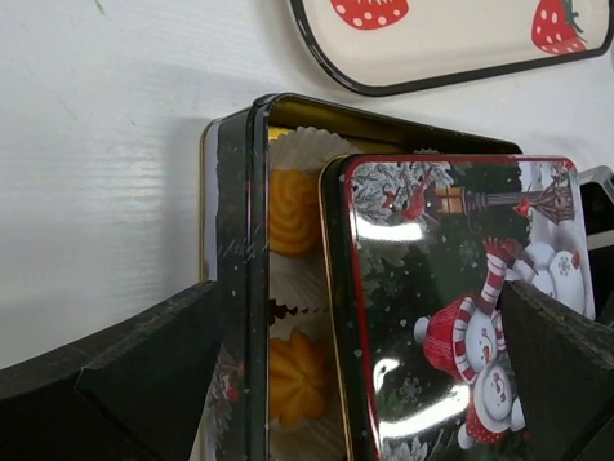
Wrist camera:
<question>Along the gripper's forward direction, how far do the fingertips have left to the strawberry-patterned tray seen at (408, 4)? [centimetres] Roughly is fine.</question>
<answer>It's 21 cm.</answer>
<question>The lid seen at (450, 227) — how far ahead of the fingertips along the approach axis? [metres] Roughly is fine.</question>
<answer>Still 0.06 m.</answer>
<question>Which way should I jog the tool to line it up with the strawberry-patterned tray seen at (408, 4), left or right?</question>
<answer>It's right for the strawberry-patterned tray seen at (408, 4).</answer>
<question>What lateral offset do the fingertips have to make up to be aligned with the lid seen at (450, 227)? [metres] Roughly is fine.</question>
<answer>Just about 0.04 m to the right.</answer>
